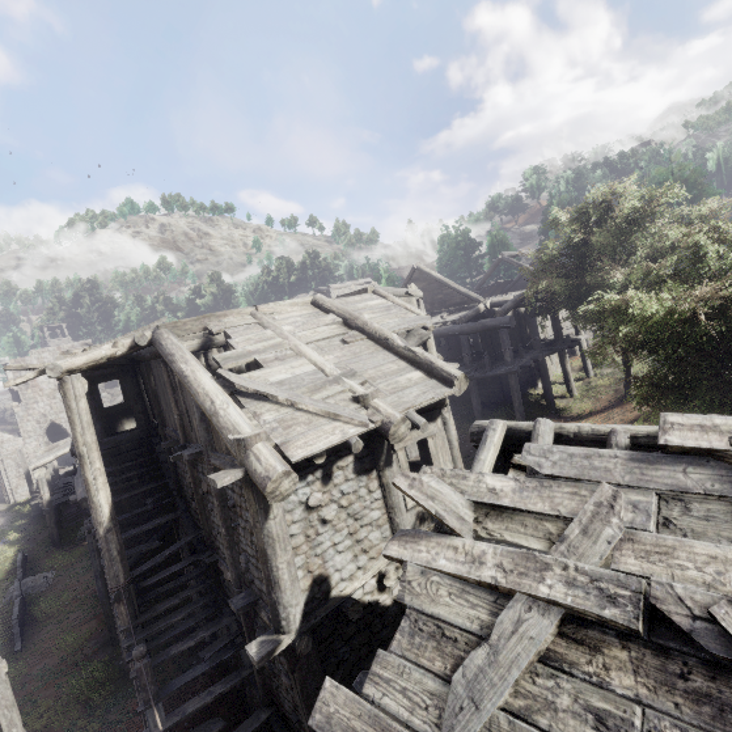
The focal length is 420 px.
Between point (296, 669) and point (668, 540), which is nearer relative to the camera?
point (668, 540)

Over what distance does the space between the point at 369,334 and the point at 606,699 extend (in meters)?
9.26

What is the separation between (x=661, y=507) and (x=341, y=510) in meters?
5.78

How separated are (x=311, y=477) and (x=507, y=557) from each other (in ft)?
15.3

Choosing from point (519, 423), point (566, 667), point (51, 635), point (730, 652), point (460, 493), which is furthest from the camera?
point (51, 635)

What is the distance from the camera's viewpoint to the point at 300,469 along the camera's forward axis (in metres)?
7.79

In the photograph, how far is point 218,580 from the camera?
37.4 ft

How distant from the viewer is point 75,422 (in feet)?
33.1

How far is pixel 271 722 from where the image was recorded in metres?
9.37

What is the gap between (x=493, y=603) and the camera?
3726 mm

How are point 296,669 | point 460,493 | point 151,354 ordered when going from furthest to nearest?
1. point 151,354
2. point 296,669
3. point 460,493

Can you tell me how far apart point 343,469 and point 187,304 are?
72.1 meters

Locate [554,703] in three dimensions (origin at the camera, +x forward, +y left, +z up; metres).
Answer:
(3.02, -1.35, -2.41)

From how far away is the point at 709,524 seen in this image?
3.23 metres

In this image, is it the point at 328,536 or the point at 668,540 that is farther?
the point at 328,536

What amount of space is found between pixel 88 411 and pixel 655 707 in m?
11.4

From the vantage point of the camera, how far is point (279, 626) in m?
7.26

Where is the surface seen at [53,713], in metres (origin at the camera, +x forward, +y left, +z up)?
(14.02, 9.80, -10.89)

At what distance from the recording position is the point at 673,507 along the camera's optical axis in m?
3.45

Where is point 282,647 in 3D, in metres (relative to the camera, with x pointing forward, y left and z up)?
(7.12, 1.36, -4.62)

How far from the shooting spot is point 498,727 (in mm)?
3051

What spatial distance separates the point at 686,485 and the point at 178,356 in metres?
9.59

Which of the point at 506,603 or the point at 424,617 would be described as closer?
the point at 506,603
